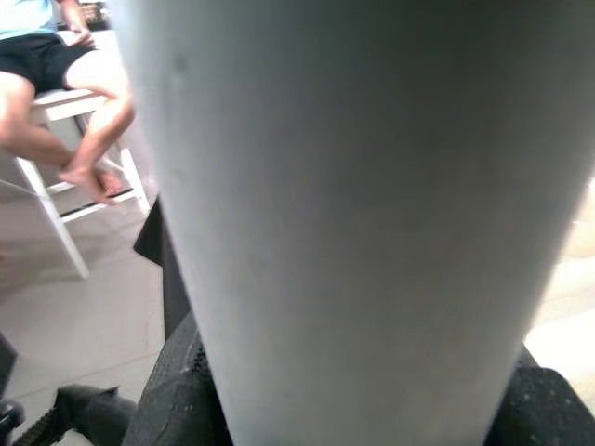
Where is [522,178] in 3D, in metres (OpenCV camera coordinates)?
(0.027, -0.005, 0.044)

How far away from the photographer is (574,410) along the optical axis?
0.061 meters

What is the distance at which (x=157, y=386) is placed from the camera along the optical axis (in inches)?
2.43

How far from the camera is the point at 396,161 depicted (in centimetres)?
4.2

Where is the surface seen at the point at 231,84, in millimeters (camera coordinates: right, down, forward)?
(-7, -15, 41)

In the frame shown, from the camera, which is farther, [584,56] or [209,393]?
[209,393]

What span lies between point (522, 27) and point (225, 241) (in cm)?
4.2

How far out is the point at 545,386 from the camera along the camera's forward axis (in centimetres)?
6.4

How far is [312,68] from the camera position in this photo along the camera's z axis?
0.040 m

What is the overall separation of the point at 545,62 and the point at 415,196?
0.062ft

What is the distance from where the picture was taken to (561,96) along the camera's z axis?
0.041m

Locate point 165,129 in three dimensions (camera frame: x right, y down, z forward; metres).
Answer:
(-0.016, -0.011, 0.048)

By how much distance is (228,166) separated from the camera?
1.81 inches

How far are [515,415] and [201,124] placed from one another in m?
0.066

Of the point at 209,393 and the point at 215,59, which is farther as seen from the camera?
the point at 209,393

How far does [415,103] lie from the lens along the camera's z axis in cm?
4.0

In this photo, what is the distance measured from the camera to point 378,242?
0.047 metres

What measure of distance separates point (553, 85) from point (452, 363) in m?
0.040

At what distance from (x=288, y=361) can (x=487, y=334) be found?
30 millimetres

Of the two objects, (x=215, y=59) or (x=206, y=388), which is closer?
(x=215, y=59)

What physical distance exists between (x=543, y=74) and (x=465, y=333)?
3.5cm
